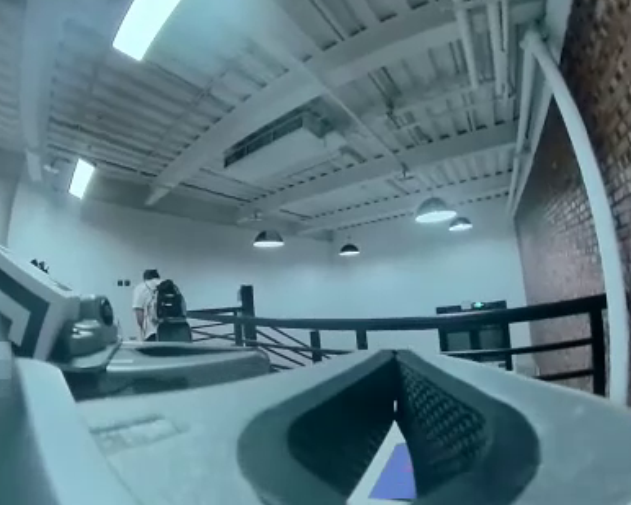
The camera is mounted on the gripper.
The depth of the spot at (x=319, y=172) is 13 feet.
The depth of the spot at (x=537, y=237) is 9 feet.
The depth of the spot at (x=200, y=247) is 16 feet.
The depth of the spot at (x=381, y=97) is 7 feet.
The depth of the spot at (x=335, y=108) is 7 feet.
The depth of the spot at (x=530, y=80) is 3 feet.
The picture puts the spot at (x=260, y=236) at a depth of 14 feet.
